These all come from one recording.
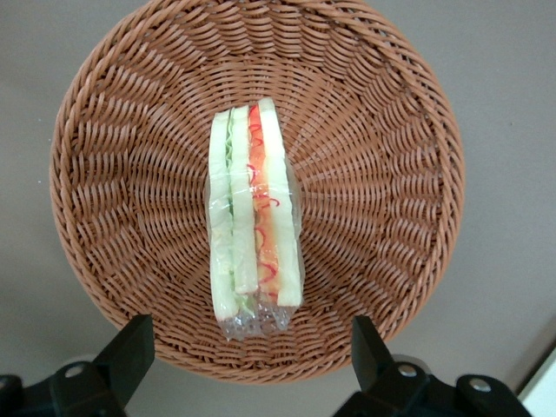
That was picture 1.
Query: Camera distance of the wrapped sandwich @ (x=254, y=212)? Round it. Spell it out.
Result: nineteen centimetres
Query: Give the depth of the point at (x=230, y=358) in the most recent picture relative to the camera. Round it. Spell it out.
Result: twenty-eight centimetres
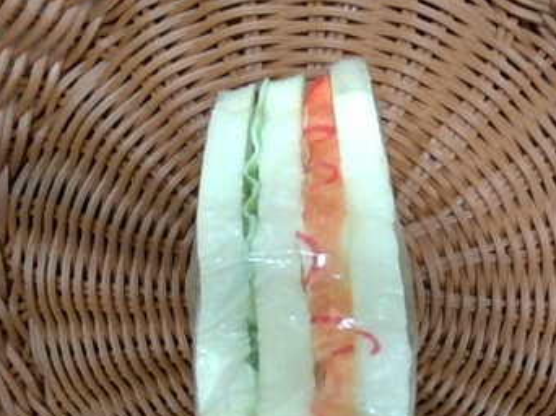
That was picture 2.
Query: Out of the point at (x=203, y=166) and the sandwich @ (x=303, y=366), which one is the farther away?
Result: the point at (x=203, y=166)
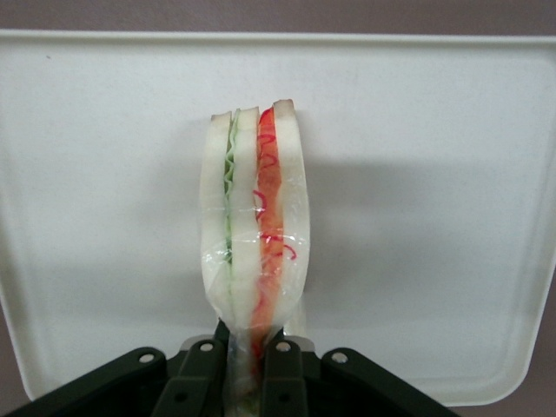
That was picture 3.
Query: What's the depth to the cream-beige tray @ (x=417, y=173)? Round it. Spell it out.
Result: twenty-two centimetres
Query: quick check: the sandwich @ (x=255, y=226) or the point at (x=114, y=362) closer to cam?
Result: the point at (x=114, y=362)
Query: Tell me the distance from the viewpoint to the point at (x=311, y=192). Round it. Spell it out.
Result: twenty-two centimetres
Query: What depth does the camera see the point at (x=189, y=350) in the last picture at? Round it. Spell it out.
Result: twelve centimetres
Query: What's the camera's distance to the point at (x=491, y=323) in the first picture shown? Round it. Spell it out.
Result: thirty-two centimetres
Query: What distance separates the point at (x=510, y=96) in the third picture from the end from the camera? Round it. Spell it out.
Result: twenty-seven centimetres
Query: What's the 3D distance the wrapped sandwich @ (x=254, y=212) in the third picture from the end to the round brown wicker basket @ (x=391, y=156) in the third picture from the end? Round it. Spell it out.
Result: thirteen centimetres
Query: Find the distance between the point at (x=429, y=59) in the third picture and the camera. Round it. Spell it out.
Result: twenty centimetres
